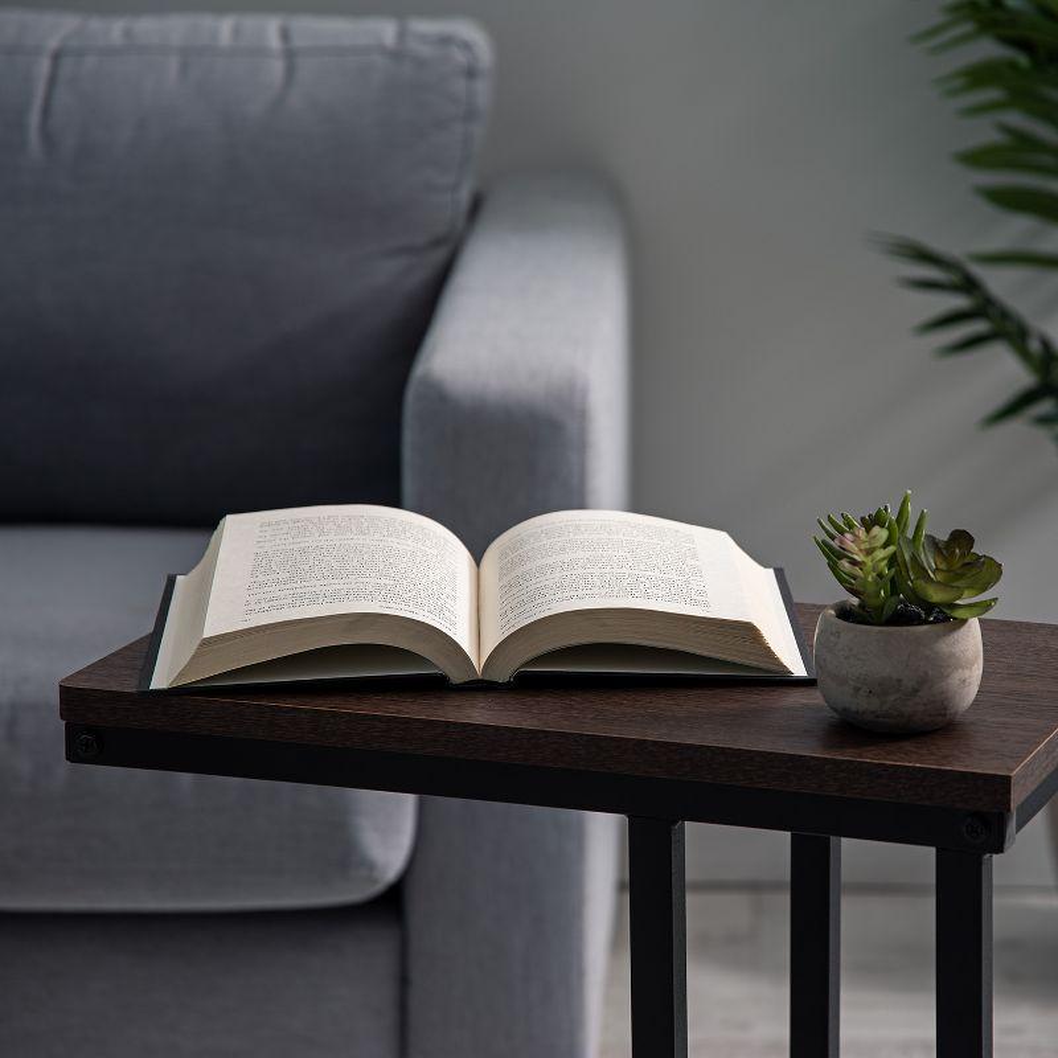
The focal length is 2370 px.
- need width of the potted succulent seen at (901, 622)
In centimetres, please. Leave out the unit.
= 7.5
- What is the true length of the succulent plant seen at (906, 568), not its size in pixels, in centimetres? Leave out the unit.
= 9.1
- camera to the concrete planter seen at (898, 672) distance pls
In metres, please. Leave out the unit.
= 1.102
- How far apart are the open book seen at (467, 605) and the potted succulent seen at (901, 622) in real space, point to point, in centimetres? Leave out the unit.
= 24.0
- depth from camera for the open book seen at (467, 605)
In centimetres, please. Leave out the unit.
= 124.7
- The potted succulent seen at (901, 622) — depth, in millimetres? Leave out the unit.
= 1132
